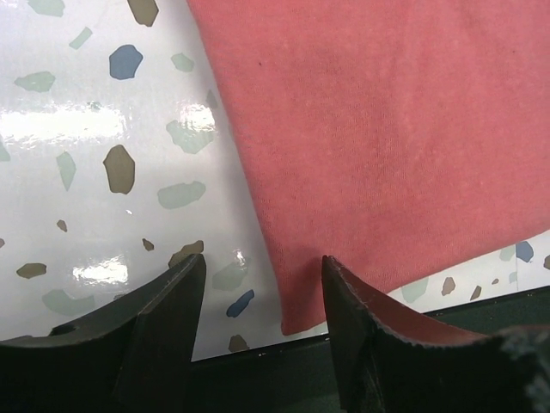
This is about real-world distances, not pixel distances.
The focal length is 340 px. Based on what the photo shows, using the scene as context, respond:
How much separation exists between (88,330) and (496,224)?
0.20 meters

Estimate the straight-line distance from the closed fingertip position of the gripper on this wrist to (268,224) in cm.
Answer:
1.8

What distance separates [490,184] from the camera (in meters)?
0.18

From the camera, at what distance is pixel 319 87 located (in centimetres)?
15.3

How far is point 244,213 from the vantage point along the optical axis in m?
0.16

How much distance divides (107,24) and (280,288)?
0.445 ft

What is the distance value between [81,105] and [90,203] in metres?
0.04

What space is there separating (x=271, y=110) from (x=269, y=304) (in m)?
0.09

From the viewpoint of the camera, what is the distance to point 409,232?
6.51 inches

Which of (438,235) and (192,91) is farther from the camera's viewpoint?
(438,235)

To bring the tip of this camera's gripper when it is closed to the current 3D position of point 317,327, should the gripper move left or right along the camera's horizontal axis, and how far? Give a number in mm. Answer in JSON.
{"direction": "right", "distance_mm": 27}

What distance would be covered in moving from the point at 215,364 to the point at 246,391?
0.02 m

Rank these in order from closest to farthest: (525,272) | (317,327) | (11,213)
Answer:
(11,213) → (317,327) → (525,272)

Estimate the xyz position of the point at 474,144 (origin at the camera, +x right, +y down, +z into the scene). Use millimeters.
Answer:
(102, -34, 175)

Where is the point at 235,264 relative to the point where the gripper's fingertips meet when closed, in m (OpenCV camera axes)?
(-0.013, 0.001, 0.008)

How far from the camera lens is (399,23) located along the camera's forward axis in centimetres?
16.2

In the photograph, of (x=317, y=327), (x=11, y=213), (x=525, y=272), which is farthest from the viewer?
(x=525, y=272)

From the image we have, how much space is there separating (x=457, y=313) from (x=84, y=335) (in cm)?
18.7

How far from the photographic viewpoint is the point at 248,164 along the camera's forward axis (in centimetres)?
15.0

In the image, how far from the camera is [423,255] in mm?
169

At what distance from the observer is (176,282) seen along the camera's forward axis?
0.360ft

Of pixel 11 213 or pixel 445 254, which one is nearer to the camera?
pixel 11 213

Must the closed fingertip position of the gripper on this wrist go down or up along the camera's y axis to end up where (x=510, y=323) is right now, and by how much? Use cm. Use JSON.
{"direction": "down", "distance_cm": 4.4}

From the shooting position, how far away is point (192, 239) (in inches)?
5.94

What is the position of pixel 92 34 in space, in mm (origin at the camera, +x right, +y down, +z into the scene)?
(-78, -72, 137)

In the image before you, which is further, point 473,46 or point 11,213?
point 473,46

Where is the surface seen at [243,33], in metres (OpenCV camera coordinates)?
(-0.016, -0.076, 0.145)
